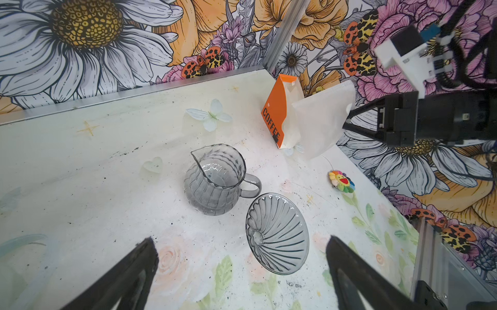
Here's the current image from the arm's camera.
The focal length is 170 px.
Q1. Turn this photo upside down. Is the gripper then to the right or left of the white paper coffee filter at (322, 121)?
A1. Right

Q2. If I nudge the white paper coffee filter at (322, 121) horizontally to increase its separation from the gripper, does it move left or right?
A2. Right

